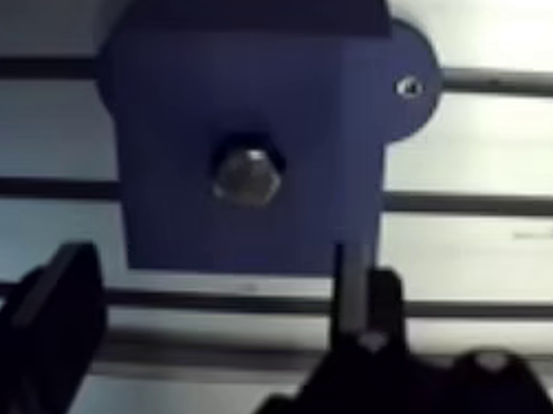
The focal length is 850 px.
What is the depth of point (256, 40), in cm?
21.3
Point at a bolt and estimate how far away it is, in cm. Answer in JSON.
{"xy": [247, 175], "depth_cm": 22.1}
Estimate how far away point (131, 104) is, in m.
0.219
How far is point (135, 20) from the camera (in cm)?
21.9
